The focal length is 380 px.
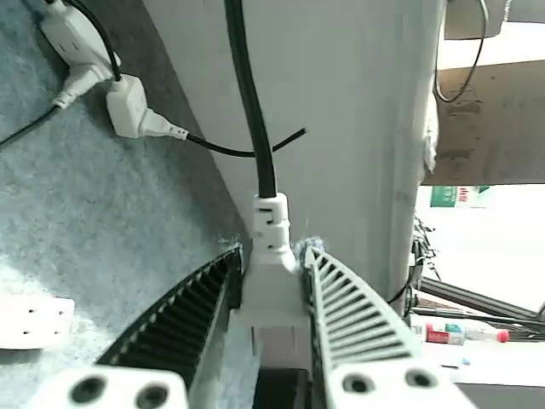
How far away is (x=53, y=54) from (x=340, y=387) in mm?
288

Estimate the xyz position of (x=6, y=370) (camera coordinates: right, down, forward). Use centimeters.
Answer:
(-15.4, 9.5, 22.1)

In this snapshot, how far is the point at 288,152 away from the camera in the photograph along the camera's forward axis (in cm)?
50.4

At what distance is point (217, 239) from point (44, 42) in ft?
1.007

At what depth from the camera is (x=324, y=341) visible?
8.9cm

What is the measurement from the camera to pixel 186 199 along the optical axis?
43.6cm

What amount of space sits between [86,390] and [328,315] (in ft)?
0.182

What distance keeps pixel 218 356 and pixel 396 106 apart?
15.37 inches

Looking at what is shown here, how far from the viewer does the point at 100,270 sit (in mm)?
301

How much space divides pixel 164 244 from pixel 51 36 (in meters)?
0.206

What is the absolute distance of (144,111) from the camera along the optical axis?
0.318 meters

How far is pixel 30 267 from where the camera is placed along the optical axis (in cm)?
24.1

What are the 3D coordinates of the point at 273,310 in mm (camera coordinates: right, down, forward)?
(1, 32, 118)

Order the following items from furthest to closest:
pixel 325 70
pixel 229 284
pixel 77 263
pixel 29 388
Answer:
pixel 325 70 → pixel 77 263 → pixel 29 388 → pixel 229 284

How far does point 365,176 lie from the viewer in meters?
0.520

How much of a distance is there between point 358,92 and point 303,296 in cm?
35.2

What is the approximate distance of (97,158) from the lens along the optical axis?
303 mm

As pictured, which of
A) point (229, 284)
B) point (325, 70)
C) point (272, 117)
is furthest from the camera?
point (272, 117)

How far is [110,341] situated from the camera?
12.12 inches

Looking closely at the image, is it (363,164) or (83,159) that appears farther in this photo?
(363,164)

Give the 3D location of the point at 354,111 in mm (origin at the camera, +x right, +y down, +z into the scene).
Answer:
(95, -108, 442)

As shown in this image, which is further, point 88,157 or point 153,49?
point 153,49

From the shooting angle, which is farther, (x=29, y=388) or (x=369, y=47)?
(x=369, y=47)
